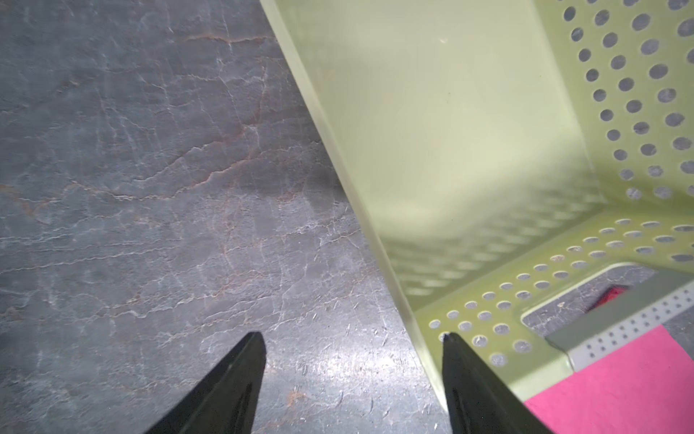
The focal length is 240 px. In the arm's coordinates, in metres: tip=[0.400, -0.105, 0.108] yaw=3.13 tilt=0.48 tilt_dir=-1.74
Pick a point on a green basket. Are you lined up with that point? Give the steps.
Green basket: pixel (619, 94)
Where the gripper would land: (339, 279)
Gap right in the picture ≈ 0.190 m
Gap up in the picture ≈ 0.123 m
Picture right, in the arm's axes = (cos(yaw), sin(yaw)) = (cos(3.13), sin(3.13)) = (-1.000, 0.012)
Picture up, in the arm's axes = (-sin(yaw), cos(yaw)) = (-0.012, -1.000)
Move = gap right × picture right + gap up × picture up = 0.190 × (-1.000, 0.012) + 0.123 × (-0.012, -1.000) = (-0.191, -0.121) m
Target = tip + move = (0.400, -0.105) + (-0.191, -0.121) = (0.209, -0.226) m
Length of the move = √((-0.191)² + (-0.121)²) = 0.226 m
Lined up (within 0.02 m)? 0.226 ≥ 0.02, so no
